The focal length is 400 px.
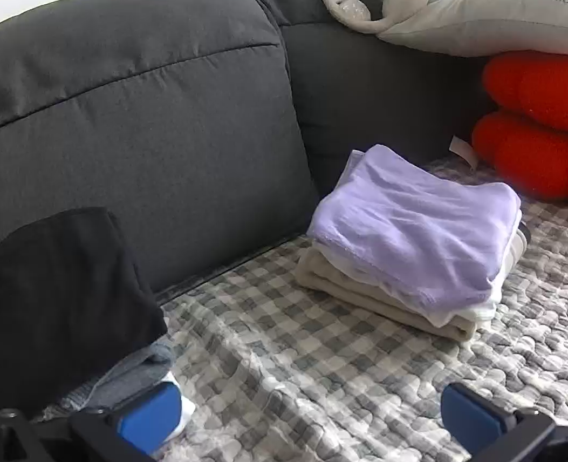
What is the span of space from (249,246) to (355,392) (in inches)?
10.46

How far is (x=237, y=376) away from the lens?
1.019 feet

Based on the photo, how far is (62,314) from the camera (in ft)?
0.773

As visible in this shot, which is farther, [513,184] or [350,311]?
[513,184]

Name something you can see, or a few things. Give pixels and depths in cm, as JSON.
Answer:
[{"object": "checked blanket", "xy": [314, 369], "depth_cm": 31.4}, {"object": "white pillow", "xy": [503, 18], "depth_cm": 44.0}]

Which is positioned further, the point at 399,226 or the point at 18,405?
the point at 399,226

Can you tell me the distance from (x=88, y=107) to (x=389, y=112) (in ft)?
1.448

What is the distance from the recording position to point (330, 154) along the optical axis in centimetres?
60.3

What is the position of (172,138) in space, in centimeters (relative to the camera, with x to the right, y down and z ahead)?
(-13.2, -11.3, 46.3)

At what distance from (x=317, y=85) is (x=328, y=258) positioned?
331mm

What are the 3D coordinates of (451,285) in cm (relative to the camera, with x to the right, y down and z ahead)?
(12.5, 3.8, 28.2)

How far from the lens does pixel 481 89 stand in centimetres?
65.7

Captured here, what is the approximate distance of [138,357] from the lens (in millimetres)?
229

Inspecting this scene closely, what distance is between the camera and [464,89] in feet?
2.122

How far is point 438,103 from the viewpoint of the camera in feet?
2.091

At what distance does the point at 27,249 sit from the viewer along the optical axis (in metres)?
0.299

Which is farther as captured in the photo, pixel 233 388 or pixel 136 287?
pixel 233 388

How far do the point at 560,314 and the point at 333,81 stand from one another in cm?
45.5
